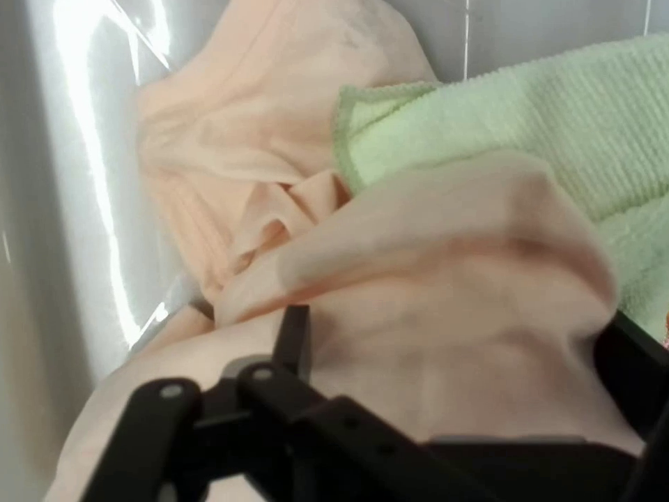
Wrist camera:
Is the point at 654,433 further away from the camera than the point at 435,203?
No.
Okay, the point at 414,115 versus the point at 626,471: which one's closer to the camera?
The point at 626,471.
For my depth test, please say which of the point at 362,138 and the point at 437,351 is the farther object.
The point at 362,138.
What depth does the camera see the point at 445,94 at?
161 millimeters.
